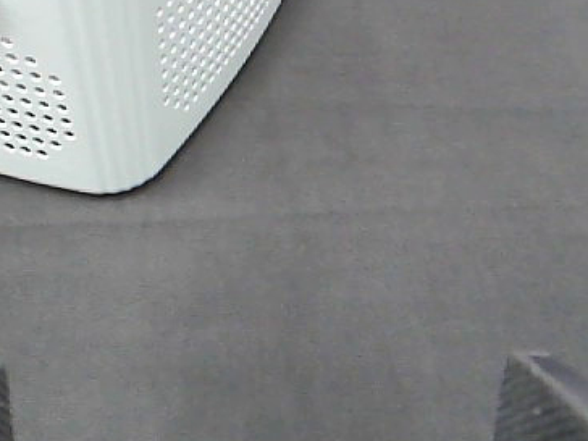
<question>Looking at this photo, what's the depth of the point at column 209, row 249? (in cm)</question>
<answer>The z-distance from the camera to the point at column 209, row 249 is 45.8 cm.</answer>
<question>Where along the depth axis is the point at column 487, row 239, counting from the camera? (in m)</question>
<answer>The depth of the point at column 487, row 239 is 0.474 m.</answer>
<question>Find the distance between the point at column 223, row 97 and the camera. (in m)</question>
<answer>The depth of the point at column 223, row 97 is 0.545 m.</answer>
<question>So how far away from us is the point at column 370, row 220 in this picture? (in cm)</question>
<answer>Relative to the camera, the point at column 370, row 220 sits at a depth of 47.9 cm.</answer>
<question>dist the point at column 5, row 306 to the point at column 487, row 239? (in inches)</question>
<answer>The vector from the point at column 5, row 306 to the point at column 487, row 239 has a length of 10.8 in.</answer>
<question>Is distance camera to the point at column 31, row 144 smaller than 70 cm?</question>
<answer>Yes.</answer>
